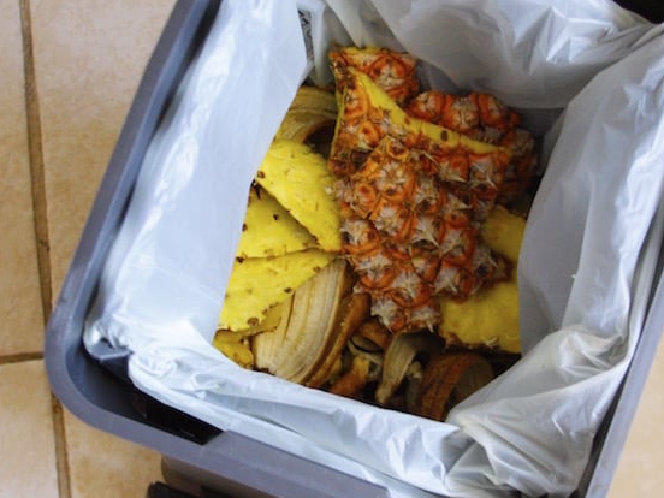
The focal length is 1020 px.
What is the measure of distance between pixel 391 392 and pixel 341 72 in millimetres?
192

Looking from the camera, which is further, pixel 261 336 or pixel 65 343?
pixel 261 336

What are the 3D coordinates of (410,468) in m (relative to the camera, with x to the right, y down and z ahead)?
(0.04, 0.10, 0.46)

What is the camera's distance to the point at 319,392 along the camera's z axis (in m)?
0.48

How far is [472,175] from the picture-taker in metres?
0.59

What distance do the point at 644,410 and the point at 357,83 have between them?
35cm

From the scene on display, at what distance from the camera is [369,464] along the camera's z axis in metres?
0.47

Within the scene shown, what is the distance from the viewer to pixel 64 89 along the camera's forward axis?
2.57 ft

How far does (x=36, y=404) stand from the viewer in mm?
742

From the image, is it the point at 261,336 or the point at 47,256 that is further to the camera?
the point at 47,256

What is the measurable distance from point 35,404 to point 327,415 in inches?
13.5

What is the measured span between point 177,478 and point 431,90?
0.30 m

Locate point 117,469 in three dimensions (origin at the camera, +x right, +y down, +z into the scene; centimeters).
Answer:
(-15, 16, 74)

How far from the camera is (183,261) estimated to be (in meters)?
0.50

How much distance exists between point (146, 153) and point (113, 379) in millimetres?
106

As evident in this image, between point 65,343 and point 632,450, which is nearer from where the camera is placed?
point 65,343

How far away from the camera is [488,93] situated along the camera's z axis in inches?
23.9

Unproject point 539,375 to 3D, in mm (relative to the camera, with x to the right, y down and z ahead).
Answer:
(96, 59, 475)

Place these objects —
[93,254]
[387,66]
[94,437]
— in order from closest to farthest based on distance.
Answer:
[93,254] → [387,66] → [94,437]

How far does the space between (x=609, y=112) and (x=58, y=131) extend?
0.44 m

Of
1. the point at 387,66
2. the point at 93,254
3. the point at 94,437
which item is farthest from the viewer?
the point at 94,437

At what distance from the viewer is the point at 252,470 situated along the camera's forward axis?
1.34ft

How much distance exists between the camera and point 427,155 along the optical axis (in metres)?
0.58
